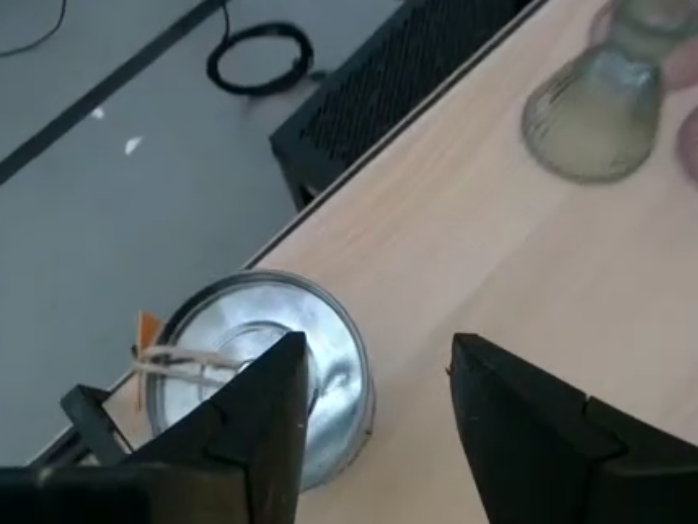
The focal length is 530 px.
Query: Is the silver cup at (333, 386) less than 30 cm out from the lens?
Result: Yes.
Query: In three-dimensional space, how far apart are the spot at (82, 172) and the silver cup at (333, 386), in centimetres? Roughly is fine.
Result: Approximately 150 cm.
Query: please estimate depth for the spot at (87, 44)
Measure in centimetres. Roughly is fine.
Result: Approximately 160 cm.
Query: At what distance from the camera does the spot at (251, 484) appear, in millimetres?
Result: Approximately 62 mm.
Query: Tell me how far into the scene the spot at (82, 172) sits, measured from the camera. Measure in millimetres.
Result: Approximately 1444 mm.
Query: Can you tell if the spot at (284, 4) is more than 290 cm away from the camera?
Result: No.
